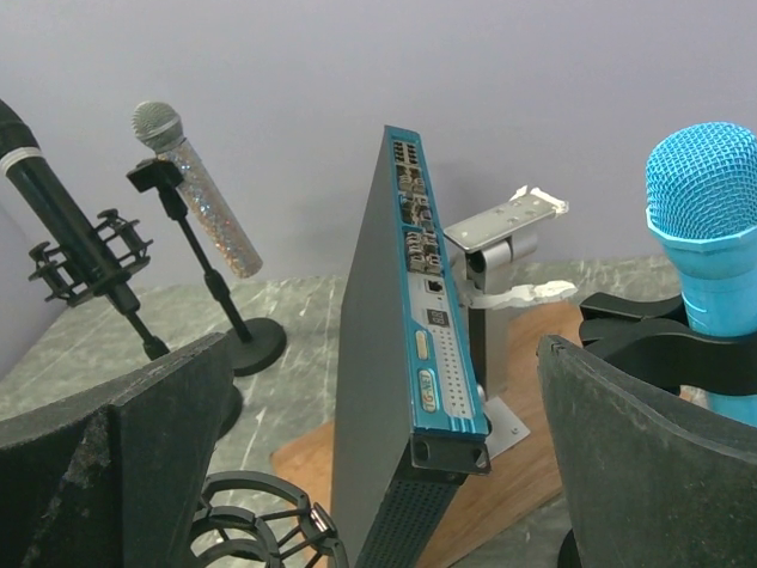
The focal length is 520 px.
[request] To guide a person at the camera from the black microphone near (98, 272) to the black clip near (636, 334), do I say go right or left?
[reply] Right
[request] If the wooden board near (499, 496) gets towed away from the middle of the image, which side goes last, right or left?
[reply] Left
[request] If someone said the black clip near (636, 334) is farther from the camera than the black microphone near (98, 272), would they be right or wrong?
[reply] Wrong
[request] To list the black clip near (636, 334) ahead of the black microphone near (98, 272) when naming things across the image from one edge to the other, which edge, left or right, do you begin at?
[reply] Right
[request] Does reaching the black clip near (636, 334) with the camera take a longer move than reaching the black microphone near (98, 272)?
[reply] No
